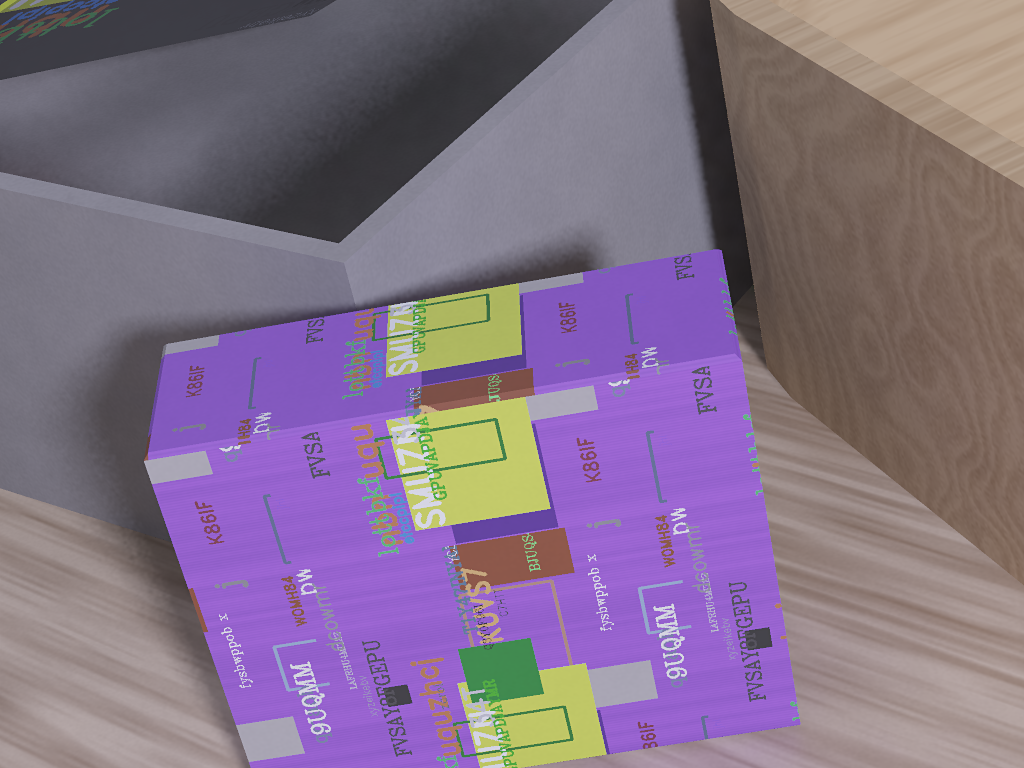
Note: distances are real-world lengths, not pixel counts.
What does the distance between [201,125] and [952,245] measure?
253 millimetres

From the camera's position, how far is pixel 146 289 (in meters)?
0.395

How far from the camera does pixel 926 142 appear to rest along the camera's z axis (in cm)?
35.3

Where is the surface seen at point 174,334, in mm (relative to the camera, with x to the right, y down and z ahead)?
(-57, -8, 398)

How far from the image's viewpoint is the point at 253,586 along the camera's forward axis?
13.75 inches

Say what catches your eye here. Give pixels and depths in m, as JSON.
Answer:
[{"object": "box", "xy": [479, 524], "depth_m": 0.343}]

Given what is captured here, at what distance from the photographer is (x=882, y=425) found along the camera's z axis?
16.06 inches

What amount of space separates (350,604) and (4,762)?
0.269 feet

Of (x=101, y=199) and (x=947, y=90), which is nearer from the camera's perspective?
(x=101, y=199)

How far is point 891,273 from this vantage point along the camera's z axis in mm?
381

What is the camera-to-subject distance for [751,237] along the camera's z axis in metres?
0.428

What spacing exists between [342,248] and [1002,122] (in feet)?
0.546

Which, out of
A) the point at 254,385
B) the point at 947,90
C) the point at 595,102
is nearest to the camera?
the point at 254,385

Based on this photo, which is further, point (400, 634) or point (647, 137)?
point (647, 137)

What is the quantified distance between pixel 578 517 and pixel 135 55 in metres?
0.300

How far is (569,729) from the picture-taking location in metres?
0.367

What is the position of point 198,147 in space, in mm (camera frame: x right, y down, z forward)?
(-74, -56, 557)

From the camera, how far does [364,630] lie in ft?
1.163
